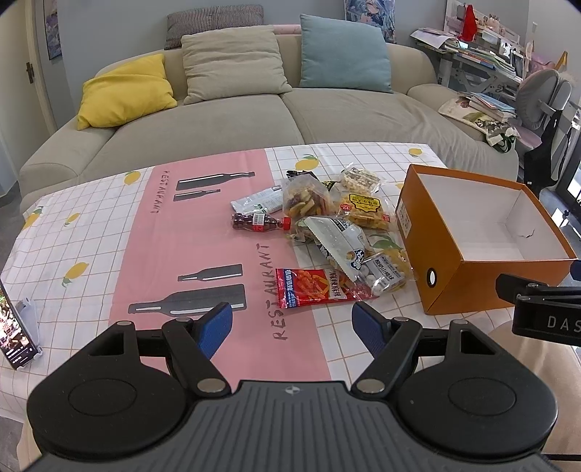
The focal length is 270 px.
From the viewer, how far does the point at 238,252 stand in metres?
0.425

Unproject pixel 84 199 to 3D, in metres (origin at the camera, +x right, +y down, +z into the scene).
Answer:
(-0.535, -0.111, 0.541)

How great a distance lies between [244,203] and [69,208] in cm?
48.1

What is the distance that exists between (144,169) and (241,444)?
73.3 centimetres

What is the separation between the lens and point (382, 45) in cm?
105.0

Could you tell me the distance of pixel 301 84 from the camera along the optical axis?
43.53 inches

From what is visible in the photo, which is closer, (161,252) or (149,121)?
(161,252)

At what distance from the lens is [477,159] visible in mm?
851

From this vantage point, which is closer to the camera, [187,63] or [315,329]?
[315,329]

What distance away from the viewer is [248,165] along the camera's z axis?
0.615 m

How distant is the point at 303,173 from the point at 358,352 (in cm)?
36.3

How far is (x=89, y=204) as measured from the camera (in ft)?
1.724

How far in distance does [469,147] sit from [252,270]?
3.161 feet

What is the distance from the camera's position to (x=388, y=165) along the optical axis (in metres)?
0.633

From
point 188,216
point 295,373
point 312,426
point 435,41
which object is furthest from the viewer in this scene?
point 435,41

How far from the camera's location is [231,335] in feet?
1.071

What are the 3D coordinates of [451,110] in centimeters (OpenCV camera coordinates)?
(75.7, -63.1, 101.5)

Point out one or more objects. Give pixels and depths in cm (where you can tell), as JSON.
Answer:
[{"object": "mixed-snack bag", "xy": [305, 202], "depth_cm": 44.3}, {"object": "beige sofa", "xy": [254, 109], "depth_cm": 87.0}, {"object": "stand", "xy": [28, 319]}, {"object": "small bottle-shaped candy", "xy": [260, 222], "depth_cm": 43.8}, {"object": "yellow cracker bag", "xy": [365, 211], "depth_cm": 45.0}, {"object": "red packet", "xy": [309, 288], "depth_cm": 36.6}]
